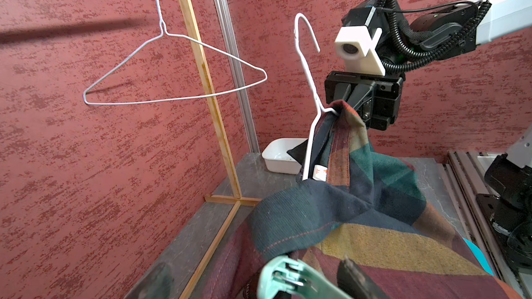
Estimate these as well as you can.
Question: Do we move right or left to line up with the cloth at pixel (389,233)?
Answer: Right

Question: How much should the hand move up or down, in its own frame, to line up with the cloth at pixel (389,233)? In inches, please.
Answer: Down: 3.5 inches

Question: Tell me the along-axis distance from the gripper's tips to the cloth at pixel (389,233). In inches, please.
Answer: 4.0 inches

